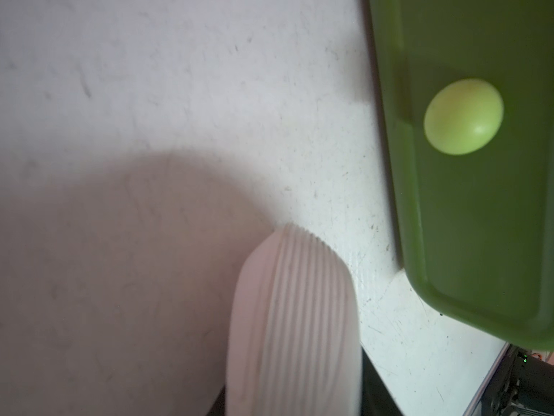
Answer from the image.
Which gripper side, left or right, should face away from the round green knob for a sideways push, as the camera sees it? left
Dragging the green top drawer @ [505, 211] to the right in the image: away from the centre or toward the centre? away from the centre
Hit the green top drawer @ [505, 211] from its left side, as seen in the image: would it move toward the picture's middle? no
